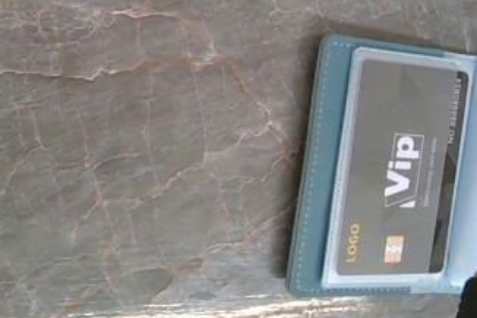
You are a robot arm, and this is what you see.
> What is the length of the dark credit card at [410, 106] at its widest or tallest, whichever is longer, in inches?
Around 3.3 inches
